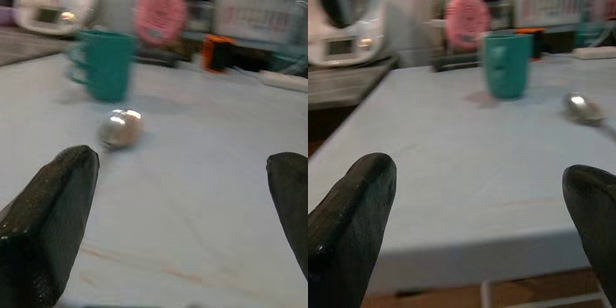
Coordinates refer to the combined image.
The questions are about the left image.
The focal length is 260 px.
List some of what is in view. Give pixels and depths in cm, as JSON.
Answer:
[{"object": "spoon", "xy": [119, 126], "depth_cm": 27.3}]

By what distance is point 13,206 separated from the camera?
6.1cm

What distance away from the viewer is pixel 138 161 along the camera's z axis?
0.255 metres

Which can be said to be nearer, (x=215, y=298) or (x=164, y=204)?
(x=215, y=298)

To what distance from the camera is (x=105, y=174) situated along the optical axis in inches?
9.12

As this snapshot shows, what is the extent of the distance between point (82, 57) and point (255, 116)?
27.8 cm

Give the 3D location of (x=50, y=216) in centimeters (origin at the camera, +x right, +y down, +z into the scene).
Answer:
(-2.4, 1.5, 6.1)

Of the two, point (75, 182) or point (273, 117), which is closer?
point (75, 182)

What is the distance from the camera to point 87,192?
3.48 inches

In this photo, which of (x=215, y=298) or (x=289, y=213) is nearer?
(x=289, y=213)

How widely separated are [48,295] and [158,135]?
0.829ft

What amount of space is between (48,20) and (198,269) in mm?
991

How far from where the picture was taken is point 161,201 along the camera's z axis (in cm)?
20.7

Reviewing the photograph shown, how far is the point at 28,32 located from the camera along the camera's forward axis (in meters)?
0.958

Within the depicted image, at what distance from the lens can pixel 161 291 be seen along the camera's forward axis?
14.4 centimetres

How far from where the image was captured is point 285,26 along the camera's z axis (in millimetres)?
698

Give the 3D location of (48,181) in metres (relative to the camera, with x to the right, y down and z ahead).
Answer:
(-0.028, 0.007, 0.069)

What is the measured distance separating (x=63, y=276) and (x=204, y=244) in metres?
0.120
